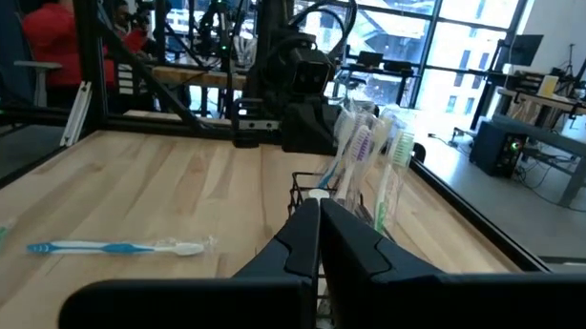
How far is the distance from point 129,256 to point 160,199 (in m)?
0.126

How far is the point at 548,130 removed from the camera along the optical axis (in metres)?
2.963

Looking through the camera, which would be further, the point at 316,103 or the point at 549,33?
the point at 549,33

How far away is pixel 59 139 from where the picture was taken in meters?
0.619

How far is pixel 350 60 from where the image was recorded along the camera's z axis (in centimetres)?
362.4

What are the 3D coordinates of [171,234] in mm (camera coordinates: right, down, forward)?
(-155, 89, 398)

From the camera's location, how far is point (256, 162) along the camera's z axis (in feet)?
2.105

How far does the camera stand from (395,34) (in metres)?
4.239

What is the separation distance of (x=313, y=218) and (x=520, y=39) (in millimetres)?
4279

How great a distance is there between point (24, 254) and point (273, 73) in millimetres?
353

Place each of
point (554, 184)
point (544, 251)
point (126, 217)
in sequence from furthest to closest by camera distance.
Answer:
point (554, 184), point (544, 251), point (126, 217)

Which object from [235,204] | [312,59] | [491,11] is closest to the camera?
[312,59]

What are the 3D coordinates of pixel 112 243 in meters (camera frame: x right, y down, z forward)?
(-0.213, 0.093, 0.365)

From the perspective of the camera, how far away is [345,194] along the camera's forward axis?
0.272m

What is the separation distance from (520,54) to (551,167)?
1266mm

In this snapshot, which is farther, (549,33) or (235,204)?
(549,33)

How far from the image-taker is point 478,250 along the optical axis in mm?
450

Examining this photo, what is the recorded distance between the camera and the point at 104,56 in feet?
2.156

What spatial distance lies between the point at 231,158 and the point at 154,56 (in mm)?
1371

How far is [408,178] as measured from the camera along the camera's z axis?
0.664 metres

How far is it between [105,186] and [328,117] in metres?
0.368

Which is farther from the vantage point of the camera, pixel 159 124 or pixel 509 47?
pixel 509 47

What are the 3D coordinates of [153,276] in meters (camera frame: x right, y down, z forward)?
(-0.149, 0.119, 0.332)
